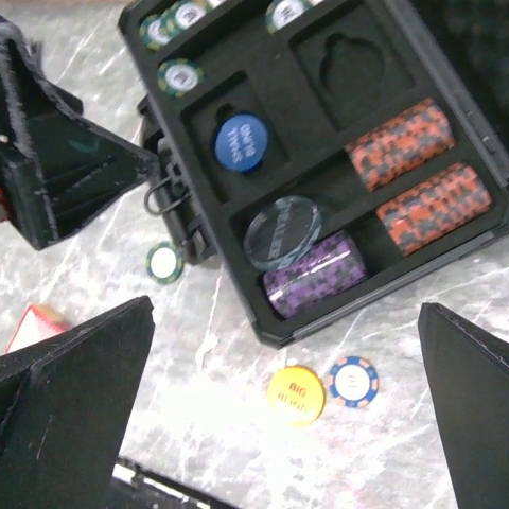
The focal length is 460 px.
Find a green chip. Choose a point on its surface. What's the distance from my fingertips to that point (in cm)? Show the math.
Where the fingertips would meet: at (283, 310), depth ~ 14.9 cm
Green chip: at (162, 259), depth ~ 43.7 cm
Forward = object depth - fingertip depth = 43.7 - 14.9 = 28.8 cm
Right of the fingertips ~ -12.6 cm
Down from the fingertips ~ -1.2 cm
Total distance = sqrt(forward**2 + right**2 + down**2) = sqrt(28.8**2 + (-12.6)**2 + (-1.2)**2) = 31.5 cm
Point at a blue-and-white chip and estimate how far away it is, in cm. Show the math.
Pixel: (353, 381)
Opposite edges: (330, 370), (375, 393)
Apparent span = sqrt((375 - 330)**2 + (393 - 370)**2) = 51 px
True span ~ 4.0 cm
Depth = focal length * true span / apparent span = 460 * 4.0 / 51 = 36.1 cm
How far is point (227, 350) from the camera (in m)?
0.412
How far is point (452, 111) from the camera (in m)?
0.320
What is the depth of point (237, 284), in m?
0.356
